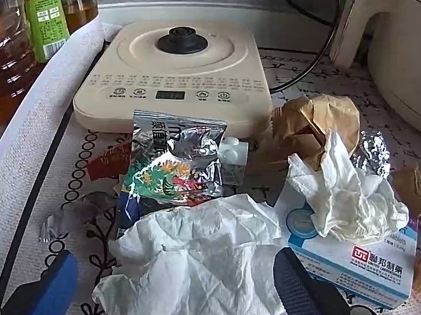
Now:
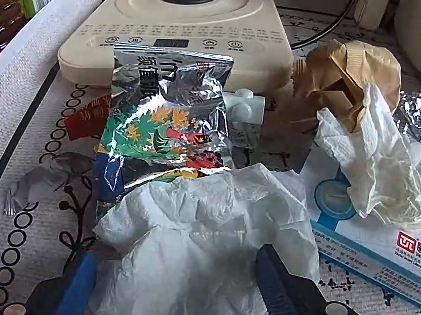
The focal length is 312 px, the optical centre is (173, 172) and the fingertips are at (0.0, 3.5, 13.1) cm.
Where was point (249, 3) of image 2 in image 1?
[235, 51]
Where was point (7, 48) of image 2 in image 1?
[27, 96]
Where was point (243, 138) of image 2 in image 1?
[232, 176]
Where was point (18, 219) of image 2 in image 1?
[52, 245]
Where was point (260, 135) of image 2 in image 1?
[245, 174]
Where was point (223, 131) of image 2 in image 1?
[218, 181]
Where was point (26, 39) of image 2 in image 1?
[42, 86]
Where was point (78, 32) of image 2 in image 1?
[88, 81]
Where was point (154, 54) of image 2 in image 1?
[164, 119]
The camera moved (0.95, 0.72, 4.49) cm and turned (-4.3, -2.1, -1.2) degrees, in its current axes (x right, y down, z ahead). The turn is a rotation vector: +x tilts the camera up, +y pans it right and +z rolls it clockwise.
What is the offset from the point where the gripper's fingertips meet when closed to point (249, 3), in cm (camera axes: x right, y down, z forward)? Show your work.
Same point in image 1: (235, 51)
Lens distortion: too large to triangulate
Depth ≈ 25.9 cm
Right of the camera ≈ 7.2 cm
Down from the camera ≈ -16.1 cm
Offset = (right, down, depth) − fingertips = (7.2, -16.1, 25.9) − (0.0, 3.5, 13.1) = (7.2, -19.6, 12.8) cm
Between the fingers? no
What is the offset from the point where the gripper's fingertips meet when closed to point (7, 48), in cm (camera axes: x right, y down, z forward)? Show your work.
Same point in image 1: (27, 96)
Lens distortion: too large to triangulate
Depth ≈ 19.9 cm
Right of the camera ≈ -12.6 cm
Down from the camera ≈ -9.4 cm
Offset = (right, down, depth) − fingertips = (-12.6, -9.4, 19.9) − (0.0, 3.5, 13.1) = (-12.6, -12.9, 6.8) cm
Between the fingers? no
